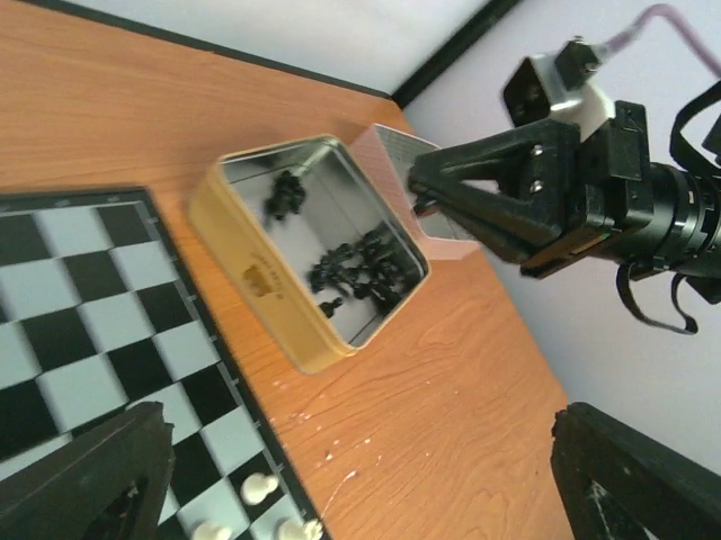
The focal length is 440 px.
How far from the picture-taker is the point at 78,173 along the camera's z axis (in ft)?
1.006

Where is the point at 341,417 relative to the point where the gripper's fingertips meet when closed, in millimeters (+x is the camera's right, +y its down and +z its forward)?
(-14, 86, 268)

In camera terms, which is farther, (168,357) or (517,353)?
(517,353)

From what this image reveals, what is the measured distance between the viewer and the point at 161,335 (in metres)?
0.275

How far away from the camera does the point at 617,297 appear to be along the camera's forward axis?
2.231ft

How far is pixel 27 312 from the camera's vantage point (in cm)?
23.1

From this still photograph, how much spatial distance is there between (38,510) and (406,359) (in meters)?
0.411

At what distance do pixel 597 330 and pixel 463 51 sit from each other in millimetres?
519

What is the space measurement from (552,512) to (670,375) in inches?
12.34

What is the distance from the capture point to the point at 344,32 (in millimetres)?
614

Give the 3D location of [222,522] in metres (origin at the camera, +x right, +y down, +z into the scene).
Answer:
(-0.076, 0.142, 0.246)

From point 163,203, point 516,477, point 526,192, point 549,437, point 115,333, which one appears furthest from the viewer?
point 549,437

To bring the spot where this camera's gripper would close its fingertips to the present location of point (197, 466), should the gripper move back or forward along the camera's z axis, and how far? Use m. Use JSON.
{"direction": "forward", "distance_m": 0.157}

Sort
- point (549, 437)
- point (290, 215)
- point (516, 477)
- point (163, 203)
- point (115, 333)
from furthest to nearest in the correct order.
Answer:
point (549, 437)
point (516, 477)
point (290, 215)
point (163, 203)
point (115, 333)

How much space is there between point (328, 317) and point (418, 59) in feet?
1.871

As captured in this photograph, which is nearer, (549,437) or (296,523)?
(296,523)

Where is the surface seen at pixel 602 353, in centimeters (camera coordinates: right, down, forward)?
(39.5, 13.3, 70.4)

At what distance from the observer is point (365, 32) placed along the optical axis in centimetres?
63.5

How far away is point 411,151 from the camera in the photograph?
0.653m

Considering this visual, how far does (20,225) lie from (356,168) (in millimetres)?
302

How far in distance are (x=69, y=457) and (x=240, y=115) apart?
447 millimetres

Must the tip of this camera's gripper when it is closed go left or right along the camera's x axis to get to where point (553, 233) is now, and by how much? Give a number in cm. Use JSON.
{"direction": "right", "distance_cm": 9.4}

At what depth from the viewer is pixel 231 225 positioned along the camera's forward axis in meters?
0.331

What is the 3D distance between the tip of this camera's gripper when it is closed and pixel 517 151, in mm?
192

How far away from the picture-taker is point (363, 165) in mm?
561

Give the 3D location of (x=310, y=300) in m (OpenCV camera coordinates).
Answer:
(-0.034, 0.022, 0.322)

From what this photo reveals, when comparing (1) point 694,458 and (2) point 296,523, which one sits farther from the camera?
(1) point 694,458
